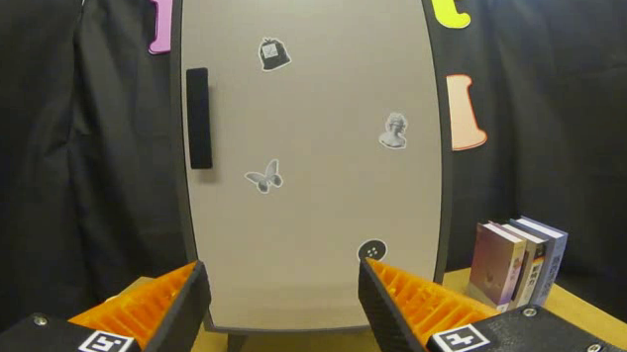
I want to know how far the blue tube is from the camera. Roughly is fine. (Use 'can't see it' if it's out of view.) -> can't see it
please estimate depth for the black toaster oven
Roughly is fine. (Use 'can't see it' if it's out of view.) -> can't see it
How far off is the dark handle from whoever took this picture? Roughly is fine. (Use 'can't see it' if it's out of view.) -> It's 38 cm away.
depth of the closed cabinet seen at (309, 116)
Roughly is fine. (Use 'can't see it' if it's out of view.) -> Around 39 cm.
I want to know how far the spot at pixel (148, 161) is from the camera. Roughly is fine. -> Roughly 102 cm from the viewpoint.
